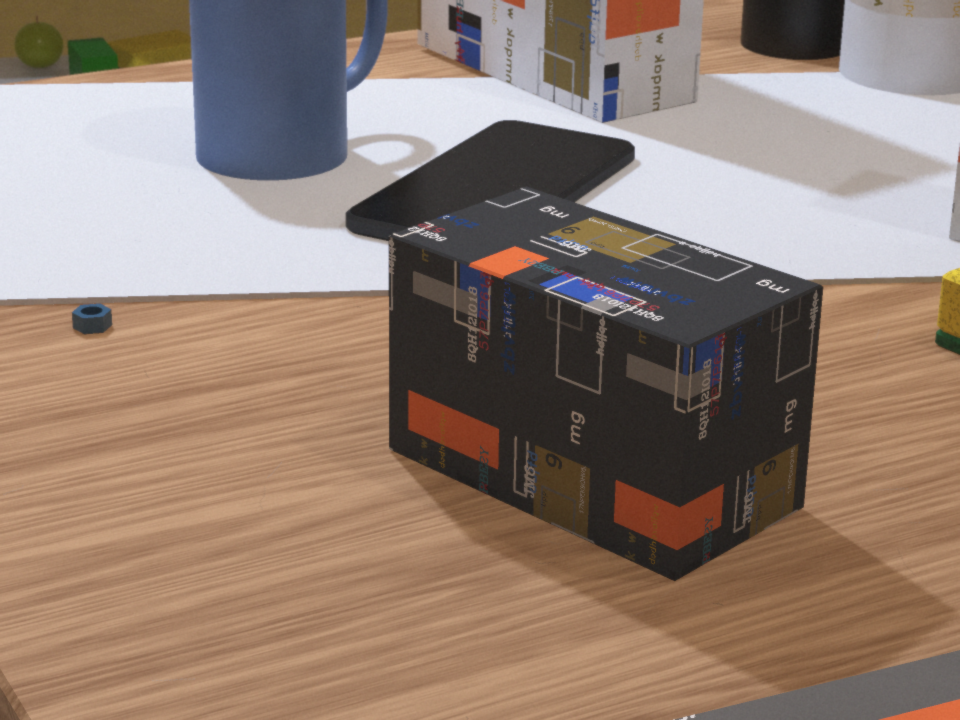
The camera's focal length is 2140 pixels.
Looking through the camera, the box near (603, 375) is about 638 millimeters away.
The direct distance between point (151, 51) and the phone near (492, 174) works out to 2090 millimeters.
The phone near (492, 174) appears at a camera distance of 939 millimeters.
